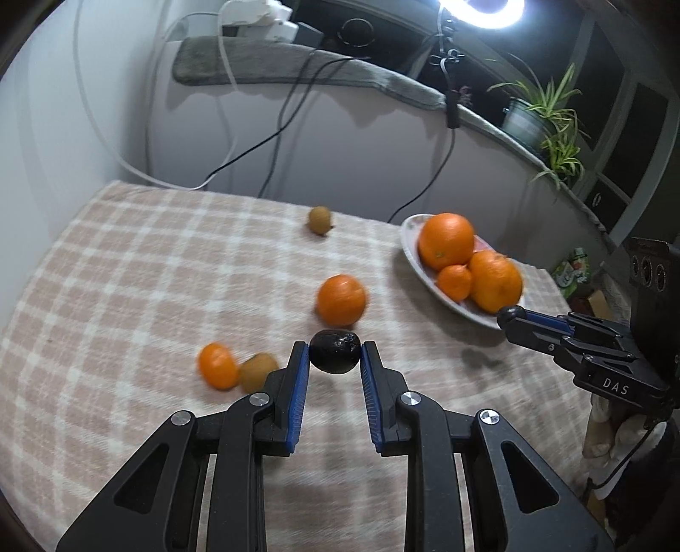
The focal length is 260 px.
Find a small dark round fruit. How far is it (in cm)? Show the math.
Position in the image: (335, 351)
Endpoints: (334, 329), (334, 374)
Apparent size = 374 - 329 = 45 px
Actual size: about 2.1 cm
Depth = focal length * actual size / apparent size = 260 * 2.1 / 45 = 12.1 cm
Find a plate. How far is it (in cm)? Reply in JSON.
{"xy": [408, 242], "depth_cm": 26.7}
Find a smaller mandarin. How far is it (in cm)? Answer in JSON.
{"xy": [218, 366], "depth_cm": 13.7}
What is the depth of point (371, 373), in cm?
9.5
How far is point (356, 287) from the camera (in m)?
0.194
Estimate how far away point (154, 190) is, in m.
0.245
